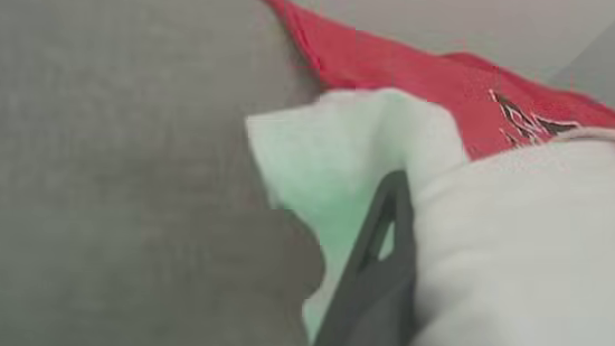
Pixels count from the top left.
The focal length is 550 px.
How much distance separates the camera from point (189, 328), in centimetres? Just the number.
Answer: 18.0
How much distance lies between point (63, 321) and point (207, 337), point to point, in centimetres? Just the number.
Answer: 3.8
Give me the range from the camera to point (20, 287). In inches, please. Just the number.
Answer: 6.6
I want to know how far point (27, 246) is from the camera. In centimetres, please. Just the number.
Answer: 17.6
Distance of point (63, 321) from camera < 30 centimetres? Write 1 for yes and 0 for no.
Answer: 1
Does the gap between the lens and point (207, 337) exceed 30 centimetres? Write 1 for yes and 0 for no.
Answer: 0
